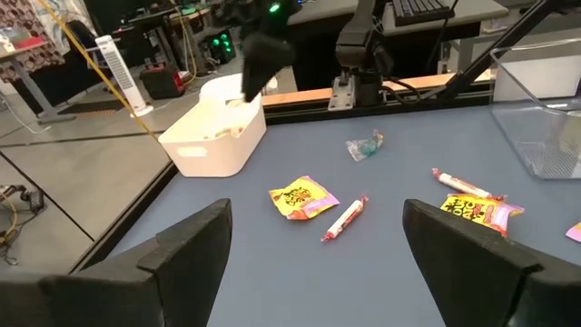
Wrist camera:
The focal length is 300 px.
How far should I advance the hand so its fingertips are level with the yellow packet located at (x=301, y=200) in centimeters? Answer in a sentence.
The yellow packet located at (x=301, y=200) is 27.0 centimetres ahead.
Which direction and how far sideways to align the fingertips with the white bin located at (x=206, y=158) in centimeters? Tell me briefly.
Close to 15.7 centimetres to the left.
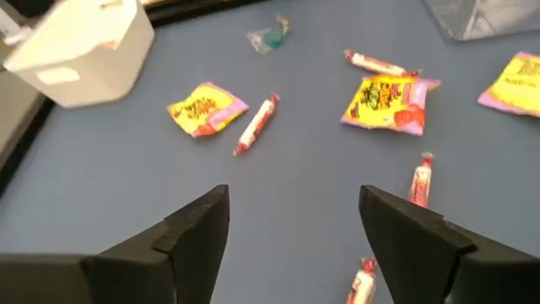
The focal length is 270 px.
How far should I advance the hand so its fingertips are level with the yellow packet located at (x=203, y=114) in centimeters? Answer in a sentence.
The yellow packet located at (x=203, y=114) is 22.3 centimetres ahead.
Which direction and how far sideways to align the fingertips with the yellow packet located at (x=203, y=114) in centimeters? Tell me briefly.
Close to 9.2 centimetres to the left.
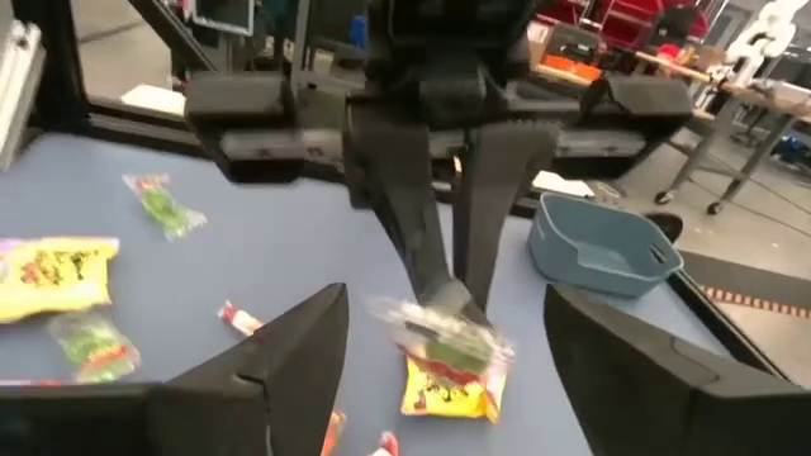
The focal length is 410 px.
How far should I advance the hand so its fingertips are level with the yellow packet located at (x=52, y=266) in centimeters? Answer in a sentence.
The yellow packet located at (x=52, y=266) is 14.7 centimetres ahead.
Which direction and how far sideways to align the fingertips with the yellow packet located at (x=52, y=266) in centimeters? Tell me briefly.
Close to 24.6 centimetres to the left.
